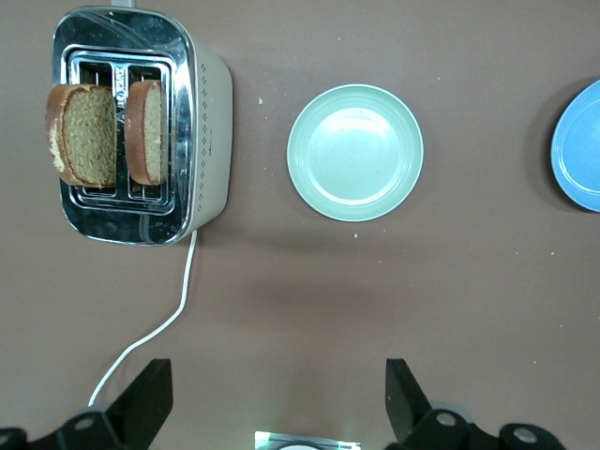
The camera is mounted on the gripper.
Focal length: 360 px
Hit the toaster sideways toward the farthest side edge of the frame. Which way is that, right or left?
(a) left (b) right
b
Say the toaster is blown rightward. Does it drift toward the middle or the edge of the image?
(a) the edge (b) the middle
b
